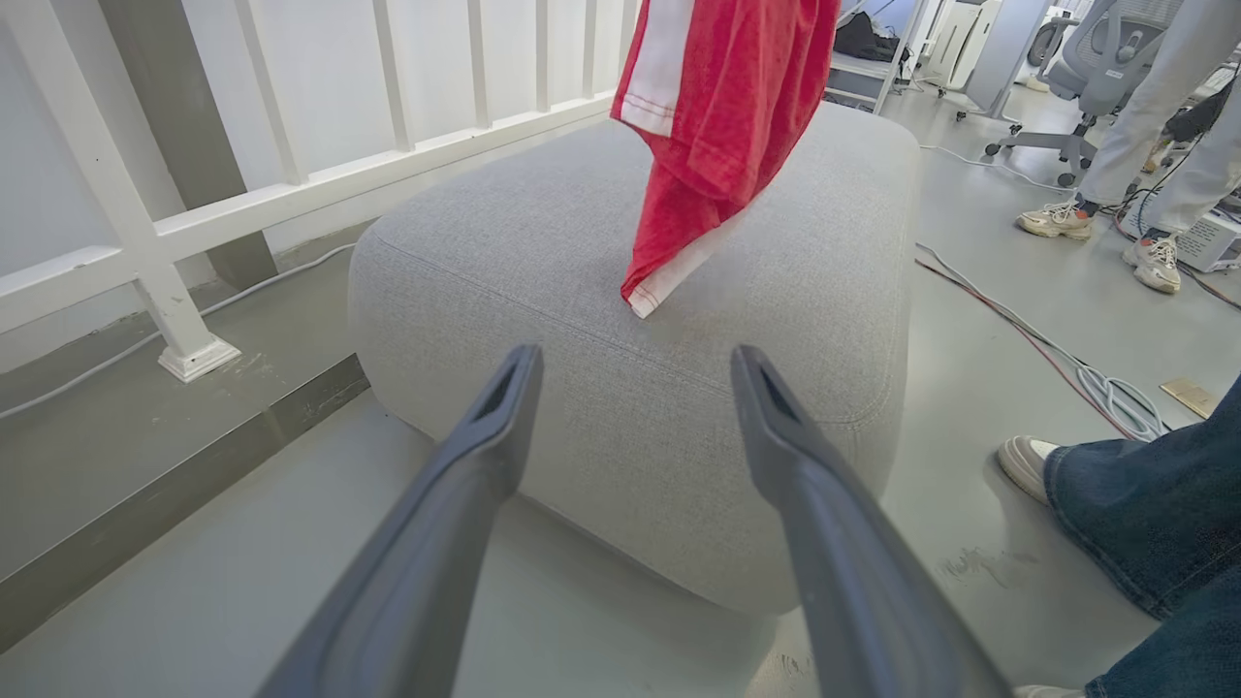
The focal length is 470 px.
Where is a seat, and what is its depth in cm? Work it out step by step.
Pixel: (544, 241)
Edges: (349, 308), (907, 372)
Apparent size = sqrt((907 - 349)**2 + (372 - 308)**2) = 562 px
Real size ~ 53.1 cm
Depth = focal length * real size / apparent size = 470 * 53.1 / 562 = 44.4 cm
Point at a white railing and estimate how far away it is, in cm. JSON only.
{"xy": [144, 241], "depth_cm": 51.0}
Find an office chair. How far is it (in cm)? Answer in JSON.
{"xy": [1096, 68], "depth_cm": 178.5}
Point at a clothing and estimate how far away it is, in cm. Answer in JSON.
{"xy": [727, 116], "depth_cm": 26.1}
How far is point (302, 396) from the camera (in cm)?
61.7
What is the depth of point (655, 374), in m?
0.361
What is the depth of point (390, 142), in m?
1.024
